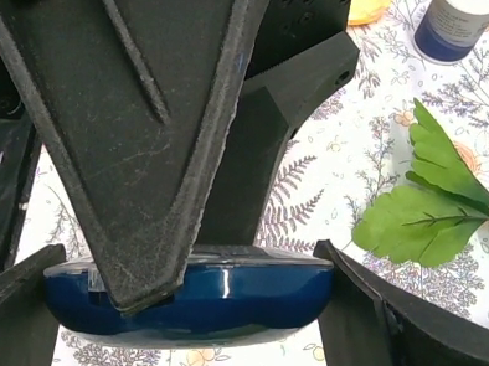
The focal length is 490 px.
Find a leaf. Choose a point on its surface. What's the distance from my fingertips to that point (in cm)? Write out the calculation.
Where the fingertips would meet: at (190, 256), depth ≈ 14.9 cm
Leaf: at (416, 225), depth ≈ 35.5 cm
Forward = object depth − fingertip depth = 35.5 − 14.9 = 20.6 cm
Right of the fingertips ≈ 16.3 cm
Down from the fingertips ≈ 0.4 cm
Total distance = √(forward² + right² + down²) = √(20.6² + 16.3² + 0.4²) = 26.3 cm
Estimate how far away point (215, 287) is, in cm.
9.5
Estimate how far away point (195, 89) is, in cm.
9.6
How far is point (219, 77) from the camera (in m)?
0.09
